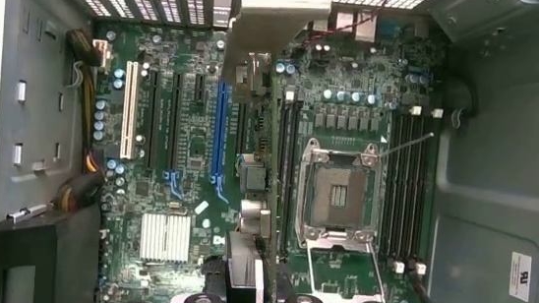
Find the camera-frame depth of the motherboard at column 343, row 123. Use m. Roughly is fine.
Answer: It's about 0.35 m away.
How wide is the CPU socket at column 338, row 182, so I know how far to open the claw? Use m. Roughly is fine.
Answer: 0.08 m, roughly.
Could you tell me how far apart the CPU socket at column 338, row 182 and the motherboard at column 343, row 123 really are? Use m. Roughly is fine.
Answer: approx 0.05 m
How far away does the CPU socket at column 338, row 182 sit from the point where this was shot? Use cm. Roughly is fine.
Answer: Estimated at 36 cm.
